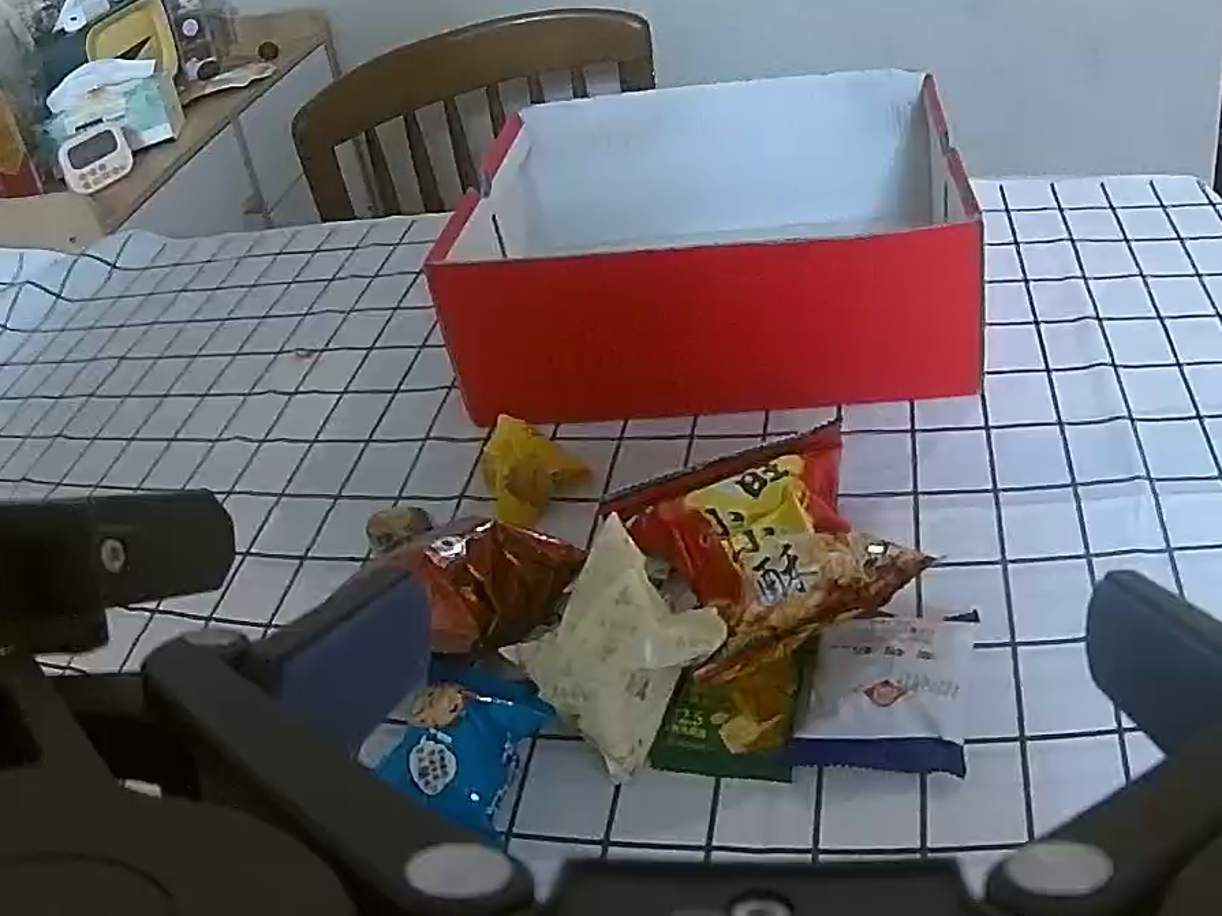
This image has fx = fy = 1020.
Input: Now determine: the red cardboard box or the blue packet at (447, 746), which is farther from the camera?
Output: the red cardboard box
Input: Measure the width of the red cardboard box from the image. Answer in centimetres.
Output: 27.5 cm
